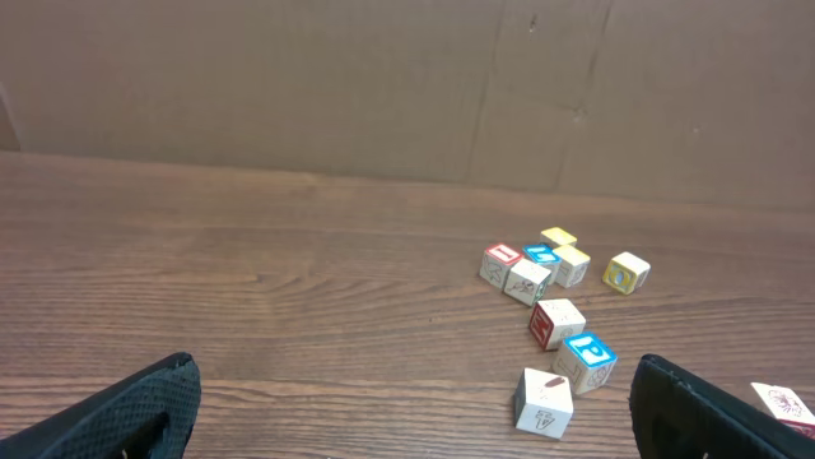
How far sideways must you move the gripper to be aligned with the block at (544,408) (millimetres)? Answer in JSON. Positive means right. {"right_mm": 87}
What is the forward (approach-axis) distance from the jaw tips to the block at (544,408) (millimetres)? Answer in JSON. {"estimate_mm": 116}
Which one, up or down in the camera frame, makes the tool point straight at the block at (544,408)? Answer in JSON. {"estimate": "down"}
